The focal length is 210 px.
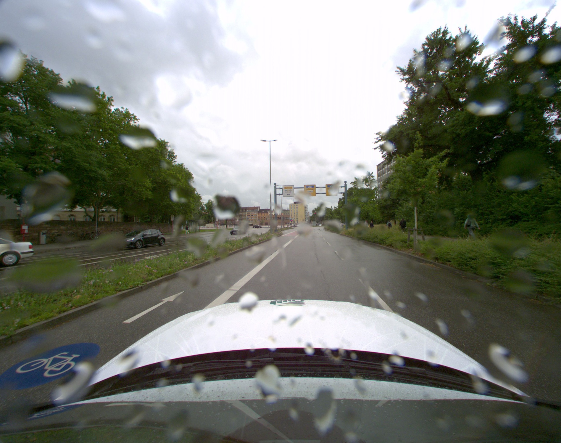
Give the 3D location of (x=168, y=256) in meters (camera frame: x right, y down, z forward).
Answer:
(-4.82, 1.48, 8.70)

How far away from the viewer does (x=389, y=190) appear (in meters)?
11.0

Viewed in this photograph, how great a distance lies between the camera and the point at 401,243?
1109 cm

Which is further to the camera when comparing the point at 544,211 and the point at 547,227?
the point at 544,211

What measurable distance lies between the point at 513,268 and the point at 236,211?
71.0m

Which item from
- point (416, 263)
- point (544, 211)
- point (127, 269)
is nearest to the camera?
point (127, 269)

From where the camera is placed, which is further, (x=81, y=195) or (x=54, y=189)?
(x=81, y=195)

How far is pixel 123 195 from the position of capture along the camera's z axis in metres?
29.5

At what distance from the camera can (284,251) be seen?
11.3m

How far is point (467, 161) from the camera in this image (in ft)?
58.4

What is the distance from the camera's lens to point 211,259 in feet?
26.3

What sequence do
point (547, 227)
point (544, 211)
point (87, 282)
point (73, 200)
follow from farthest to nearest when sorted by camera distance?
point (73, 200), point (544, 211), point (547, 227), point (87, 282)

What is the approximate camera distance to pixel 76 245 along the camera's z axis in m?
18.8

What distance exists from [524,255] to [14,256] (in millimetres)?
17312

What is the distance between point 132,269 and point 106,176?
19436 mm

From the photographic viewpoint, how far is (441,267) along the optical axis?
7038 mm

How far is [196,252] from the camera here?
8985 millimetres

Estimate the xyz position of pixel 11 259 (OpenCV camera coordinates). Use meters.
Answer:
(-11.67, 1.68, 8.97)

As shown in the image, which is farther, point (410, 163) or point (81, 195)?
point (81, 195)

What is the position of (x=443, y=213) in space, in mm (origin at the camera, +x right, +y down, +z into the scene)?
(13273, -556, 17518)

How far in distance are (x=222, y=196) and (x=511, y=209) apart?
66.7 metres

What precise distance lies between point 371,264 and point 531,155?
752 inches

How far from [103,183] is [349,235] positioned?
2734 centimetres
